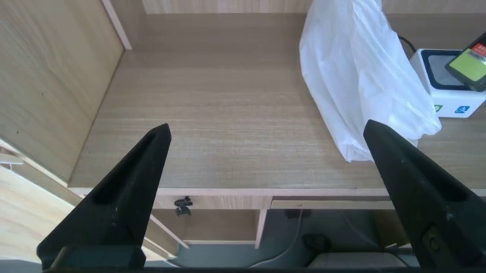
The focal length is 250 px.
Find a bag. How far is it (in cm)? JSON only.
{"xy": [364, 76], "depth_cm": 33.1}
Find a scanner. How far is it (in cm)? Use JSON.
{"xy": [449, 100], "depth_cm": 40.8}
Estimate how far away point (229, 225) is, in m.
0.89
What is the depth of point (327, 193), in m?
0.37
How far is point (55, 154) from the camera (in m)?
0.34
